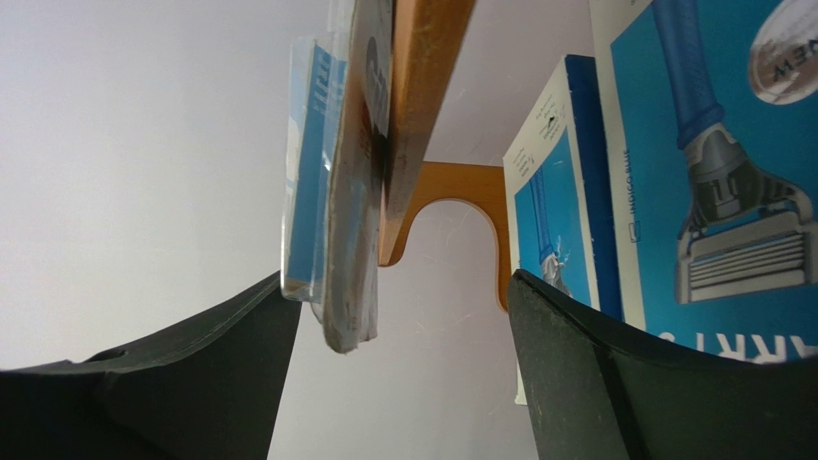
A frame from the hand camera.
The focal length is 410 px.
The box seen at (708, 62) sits 12.4 cm from the gripper's fingertips.
